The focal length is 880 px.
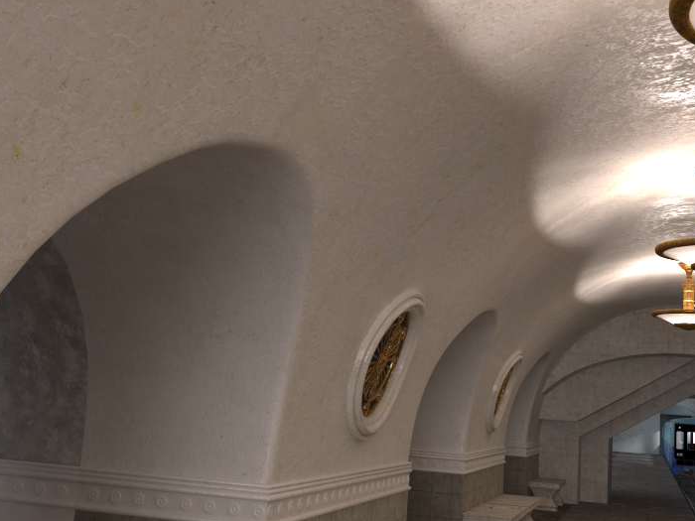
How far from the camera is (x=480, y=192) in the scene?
252 inches

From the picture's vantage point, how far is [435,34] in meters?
4.14

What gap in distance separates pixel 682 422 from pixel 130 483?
35.6 meters

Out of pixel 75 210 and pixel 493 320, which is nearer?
pixel 75 210

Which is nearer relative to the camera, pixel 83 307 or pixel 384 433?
pixel 83 307

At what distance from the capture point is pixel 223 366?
5458 millimetres

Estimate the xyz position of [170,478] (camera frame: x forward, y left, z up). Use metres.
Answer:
(5.49, 1.08, -1.33)

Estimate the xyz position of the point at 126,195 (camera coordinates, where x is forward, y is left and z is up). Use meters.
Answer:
(4.90, 1.20, 0.35)

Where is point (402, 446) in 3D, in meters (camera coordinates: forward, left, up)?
(8.09, -0.51, -1.70)

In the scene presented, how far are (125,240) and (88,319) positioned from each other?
75 cm

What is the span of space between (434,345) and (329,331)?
271 cm

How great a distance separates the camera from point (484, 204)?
21.9ft

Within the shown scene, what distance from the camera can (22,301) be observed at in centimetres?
581

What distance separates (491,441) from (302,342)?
8.05m

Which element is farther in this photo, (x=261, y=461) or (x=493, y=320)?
(x=493, y=320)

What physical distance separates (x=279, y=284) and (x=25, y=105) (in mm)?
2564

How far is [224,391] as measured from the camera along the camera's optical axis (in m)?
5.46

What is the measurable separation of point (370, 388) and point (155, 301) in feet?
6.83

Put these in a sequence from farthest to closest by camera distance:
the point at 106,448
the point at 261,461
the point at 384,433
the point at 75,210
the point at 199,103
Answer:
the point at 384,433 > the point at 106,448 > the point at 261,461 > the point at 199,103 > the point at 75,210

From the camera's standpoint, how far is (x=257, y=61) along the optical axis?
3462 mm

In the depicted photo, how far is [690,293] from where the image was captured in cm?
1200

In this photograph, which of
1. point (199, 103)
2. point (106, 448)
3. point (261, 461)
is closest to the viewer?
point (199, 103)

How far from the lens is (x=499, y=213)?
712cm
